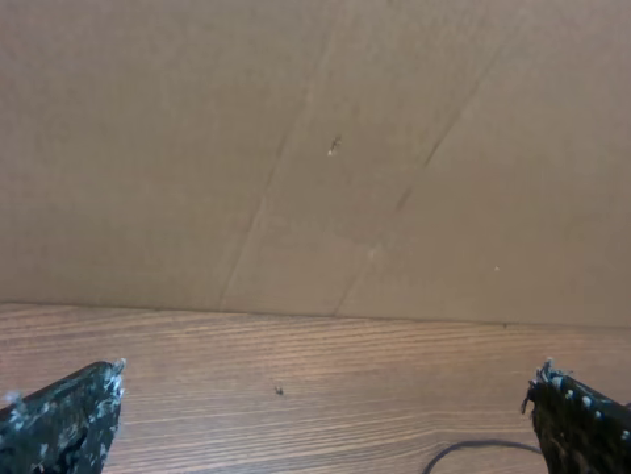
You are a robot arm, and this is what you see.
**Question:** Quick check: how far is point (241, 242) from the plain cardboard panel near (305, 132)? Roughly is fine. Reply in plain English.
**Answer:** Between point (241, 242) and the plain cardboard panel near (305, 132), the distance is 13 cm.

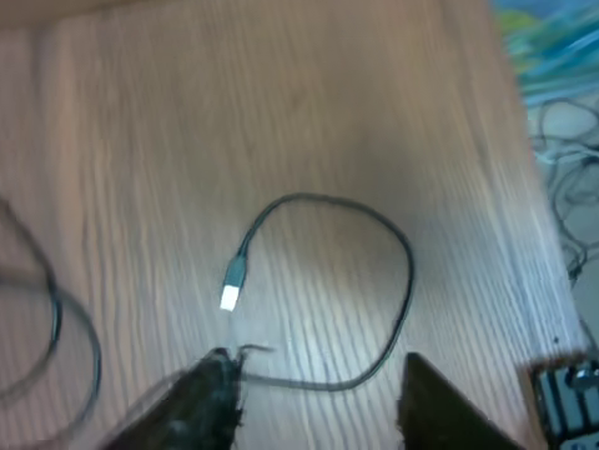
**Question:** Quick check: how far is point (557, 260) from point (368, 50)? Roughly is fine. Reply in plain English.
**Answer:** Between point (557, 260) and point (368, 50), the distance is 26 cm.

